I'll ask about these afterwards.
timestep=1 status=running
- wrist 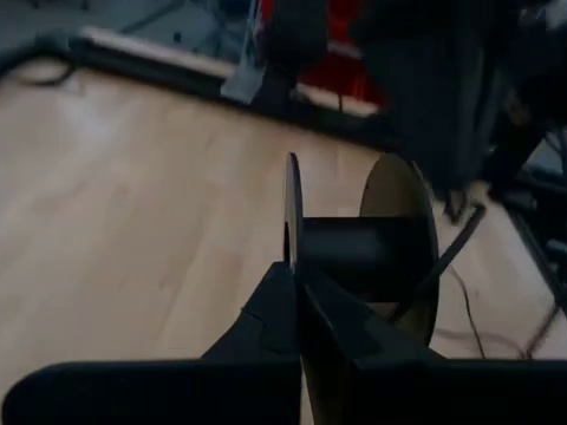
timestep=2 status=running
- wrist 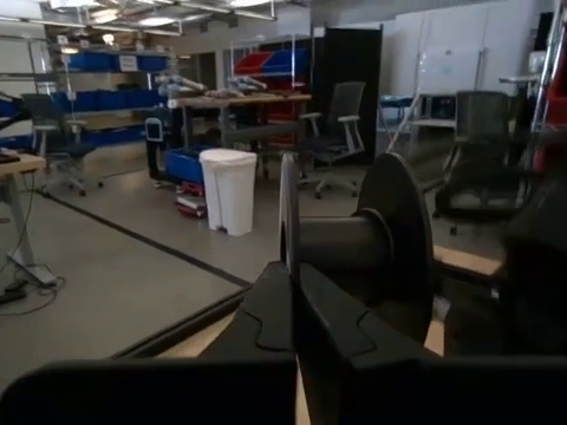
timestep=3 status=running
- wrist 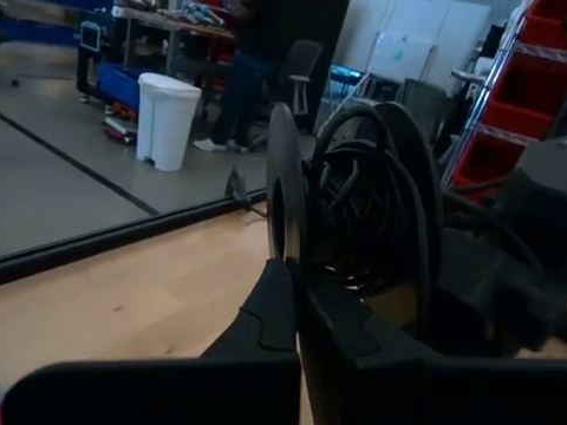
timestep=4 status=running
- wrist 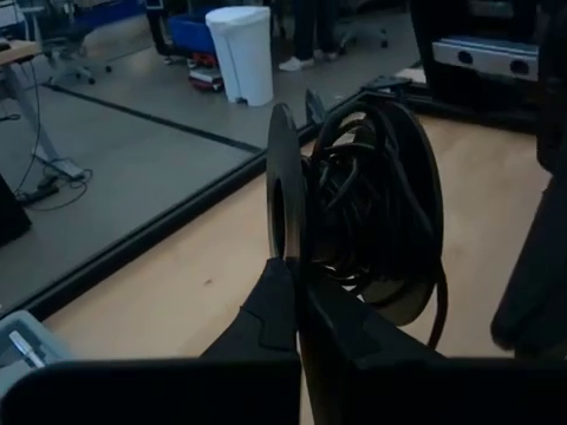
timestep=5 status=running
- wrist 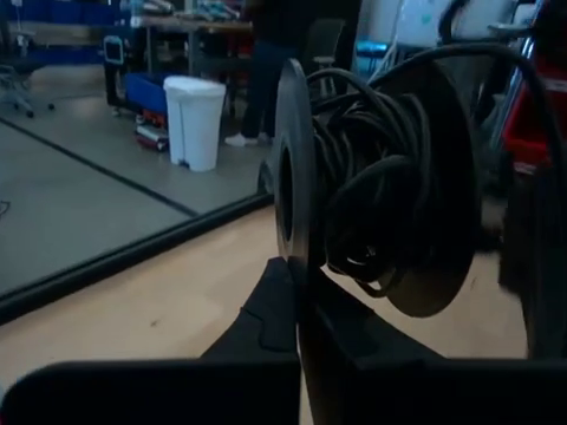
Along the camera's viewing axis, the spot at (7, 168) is 2560 mm out.
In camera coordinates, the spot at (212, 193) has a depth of 2550 mm.
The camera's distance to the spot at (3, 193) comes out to 2198 mm.
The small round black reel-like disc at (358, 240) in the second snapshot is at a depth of 134 mm.
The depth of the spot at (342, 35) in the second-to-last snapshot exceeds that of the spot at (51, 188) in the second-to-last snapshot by 1245 mm.
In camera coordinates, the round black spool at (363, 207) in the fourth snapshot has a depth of 115 mm.
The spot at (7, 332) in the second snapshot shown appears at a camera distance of 1757 mm.
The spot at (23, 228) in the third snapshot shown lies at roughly 1728 mm from the camera.
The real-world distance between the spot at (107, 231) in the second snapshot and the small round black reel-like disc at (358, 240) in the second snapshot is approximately 3236 mm.
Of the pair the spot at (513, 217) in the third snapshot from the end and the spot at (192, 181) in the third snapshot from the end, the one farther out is the spot at (192, 181) in the third snapshot from the end.
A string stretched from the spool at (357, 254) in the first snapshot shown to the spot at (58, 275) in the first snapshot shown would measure 261 mm.
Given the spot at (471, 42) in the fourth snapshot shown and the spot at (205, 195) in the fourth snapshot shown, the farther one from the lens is the spot at (205, 195) in the fourth snapshot shown.
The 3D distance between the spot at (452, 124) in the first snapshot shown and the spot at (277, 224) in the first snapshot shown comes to 280 mm.
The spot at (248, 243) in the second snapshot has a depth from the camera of 2786 mm.
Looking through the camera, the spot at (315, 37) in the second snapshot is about 4366 mm away.
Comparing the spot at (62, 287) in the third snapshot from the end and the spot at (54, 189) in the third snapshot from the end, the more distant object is the spot at (54, 189) in the third snapshot from the end.
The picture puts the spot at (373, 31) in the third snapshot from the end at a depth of 4721 mm.
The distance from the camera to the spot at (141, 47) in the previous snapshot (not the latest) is 4909 mm.
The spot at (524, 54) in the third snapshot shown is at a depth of 1662 mm.
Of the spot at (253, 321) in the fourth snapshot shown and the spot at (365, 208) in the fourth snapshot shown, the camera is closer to the spot at (253, 321) in the fourth snapshot shown.
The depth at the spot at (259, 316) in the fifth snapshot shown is 73 mm.
